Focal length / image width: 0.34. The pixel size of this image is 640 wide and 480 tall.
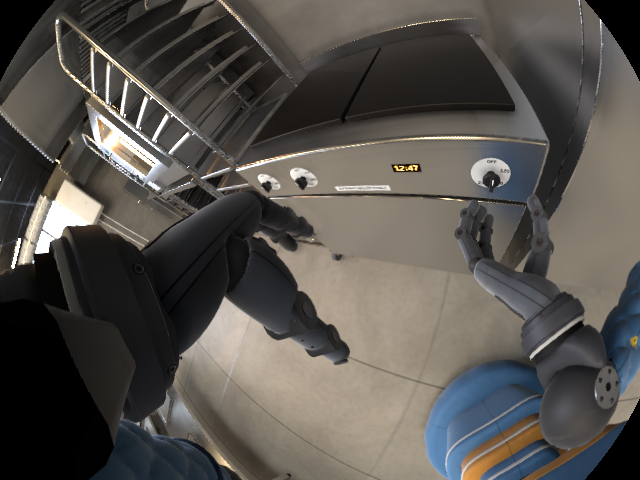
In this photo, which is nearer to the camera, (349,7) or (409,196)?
(409,196)

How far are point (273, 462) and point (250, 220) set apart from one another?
162.8 cm

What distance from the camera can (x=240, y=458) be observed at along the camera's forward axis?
0.915m

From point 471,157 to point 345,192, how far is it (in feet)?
1.101

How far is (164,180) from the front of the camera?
1.184 m

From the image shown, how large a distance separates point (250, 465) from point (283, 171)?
1.849 m

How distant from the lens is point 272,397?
1084 mm

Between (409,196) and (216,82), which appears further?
(216,82)

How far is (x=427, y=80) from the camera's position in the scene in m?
0.341

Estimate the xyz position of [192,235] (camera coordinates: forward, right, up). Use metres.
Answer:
(0.067, -0.045, 0.002)

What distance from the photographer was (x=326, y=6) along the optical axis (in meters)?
0.526

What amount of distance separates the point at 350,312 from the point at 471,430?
85.4cm

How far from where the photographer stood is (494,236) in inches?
17.70

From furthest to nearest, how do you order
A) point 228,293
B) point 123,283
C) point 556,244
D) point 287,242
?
1. point 556,244
2. point 287,242
3. point 228,293
4. point 123,283

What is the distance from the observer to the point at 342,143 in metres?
0.406

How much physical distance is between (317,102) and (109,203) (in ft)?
13.733

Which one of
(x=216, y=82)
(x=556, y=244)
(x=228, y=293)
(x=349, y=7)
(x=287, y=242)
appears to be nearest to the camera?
(x=228, y=293)

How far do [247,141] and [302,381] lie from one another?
1.252m

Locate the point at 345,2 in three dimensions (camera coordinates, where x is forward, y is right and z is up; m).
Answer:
(0.489, 0.105, 0.977)

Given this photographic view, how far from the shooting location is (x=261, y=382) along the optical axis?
3.851 feet

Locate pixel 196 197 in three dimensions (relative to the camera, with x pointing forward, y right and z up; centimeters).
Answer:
(187.3, -122.9, 42.3)

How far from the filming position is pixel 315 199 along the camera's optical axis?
2.190 ft

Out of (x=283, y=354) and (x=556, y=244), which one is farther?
(x=283, y=354)
